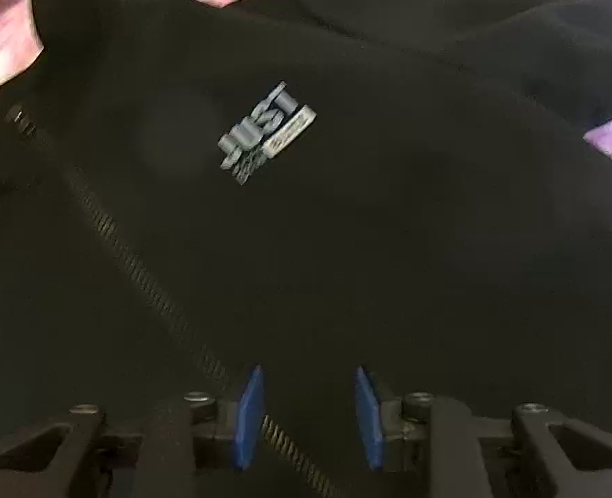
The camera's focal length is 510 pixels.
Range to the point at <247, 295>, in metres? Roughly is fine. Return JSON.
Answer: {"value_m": 0.24}
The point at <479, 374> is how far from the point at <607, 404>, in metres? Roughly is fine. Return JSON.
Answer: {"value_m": 0.06}
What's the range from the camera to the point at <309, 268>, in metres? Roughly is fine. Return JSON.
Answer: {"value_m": 0.24}
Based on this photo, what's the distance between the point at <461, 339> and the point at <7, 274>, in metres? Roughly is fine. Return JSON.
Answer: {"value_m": 0.25}
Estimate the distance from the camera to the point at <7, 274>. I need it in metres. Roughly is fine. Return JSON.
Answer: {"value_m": 0.26}
